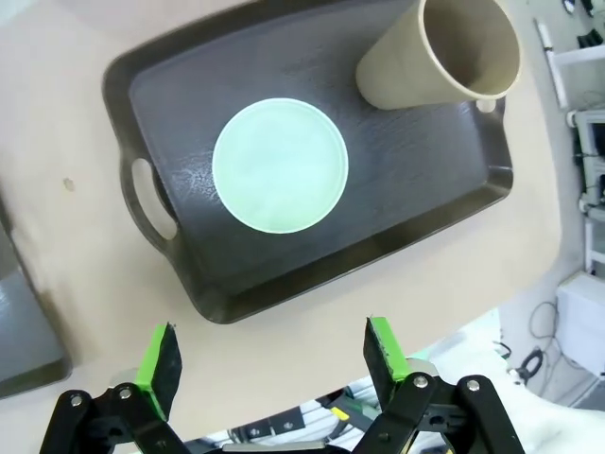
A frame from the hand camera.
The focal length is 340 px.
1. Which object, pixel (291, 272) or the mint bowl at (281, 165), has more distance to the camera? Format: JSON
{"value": "pixel (291, 272)"}
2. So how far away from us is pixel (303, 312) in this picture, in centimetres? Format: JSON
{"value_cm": 38}
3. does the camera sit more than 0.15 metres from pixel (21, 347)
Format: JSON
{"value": true}
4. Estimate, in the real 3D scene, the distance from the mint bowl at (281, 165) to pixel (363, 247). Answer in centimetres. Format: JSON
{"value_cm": 13}
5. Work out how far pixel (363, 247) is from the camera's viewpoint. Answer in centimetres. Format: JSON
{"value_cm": 36}
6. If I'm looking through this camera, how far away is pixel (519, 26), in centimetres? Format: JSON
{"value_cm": 120}
